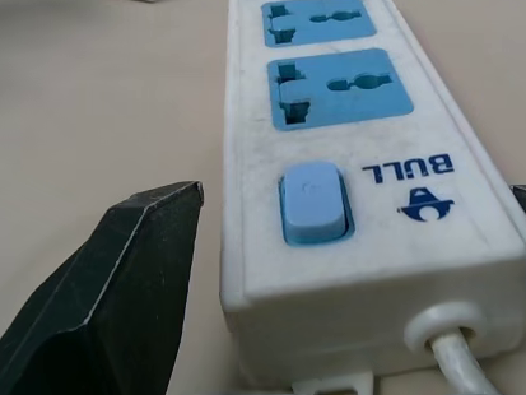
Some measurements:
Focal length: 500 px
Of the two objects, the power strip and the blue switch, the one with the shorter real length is the blue switch.
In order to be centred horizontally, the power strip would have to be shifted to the left.
